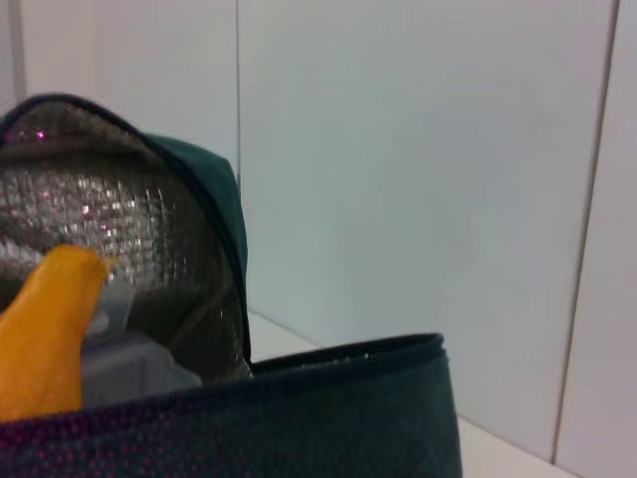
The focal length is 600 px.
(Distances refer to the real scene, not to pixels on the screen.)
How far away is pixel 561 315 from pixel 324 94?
25.9cm

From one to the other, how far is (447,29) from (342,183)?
6.01 inches

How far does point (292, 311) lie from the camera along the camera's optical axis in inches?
23.48

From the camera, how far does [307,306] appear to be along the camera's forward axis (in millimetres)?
578

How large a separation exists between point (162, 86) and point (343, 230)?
334 mm

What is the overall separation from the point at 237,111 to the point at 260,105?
41mm

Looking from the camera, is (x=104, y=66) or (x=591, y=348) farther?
(x=104, y=66)

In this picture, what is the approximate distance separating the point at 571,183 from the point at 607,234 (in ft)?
0.121

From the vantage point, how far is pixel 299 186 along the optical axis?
554 millimetres

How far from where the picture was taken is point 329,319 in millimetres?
556

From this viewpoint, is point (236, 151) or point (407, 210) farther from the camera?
point (236, 151)

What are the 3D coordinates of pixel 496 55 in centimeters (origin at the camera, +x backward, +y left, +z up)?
(-39.3, -11.1, 12.1)

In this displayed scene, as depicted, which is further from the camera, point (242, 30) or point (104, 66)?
point (104, 66)

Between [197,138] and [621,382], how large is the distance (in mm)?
487

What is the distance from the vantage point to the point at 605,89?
34.8 cm

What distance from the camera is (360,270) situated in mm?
515

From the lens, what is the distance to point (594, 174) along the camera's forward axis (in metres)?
0.363

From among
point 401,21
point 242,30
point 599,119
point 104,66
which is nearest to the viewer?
point 599,119

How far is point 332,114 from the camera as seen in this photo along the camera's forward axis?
1.665 ft

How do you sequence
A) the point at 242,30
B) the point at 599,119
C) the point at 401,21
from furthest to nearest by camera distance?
1. the point at 242,30
2. the point at 401,21
3. the point at 599,119

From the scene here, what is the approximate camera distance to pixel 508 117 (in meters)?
0.394

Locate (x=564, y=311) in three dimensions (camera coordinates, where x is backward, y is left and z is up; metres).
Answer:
(-0.390, -0.154, -0.044)

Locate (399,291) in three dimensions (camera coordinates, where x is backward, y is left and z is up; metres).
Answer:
(-0.488, -0.060, -0.040)
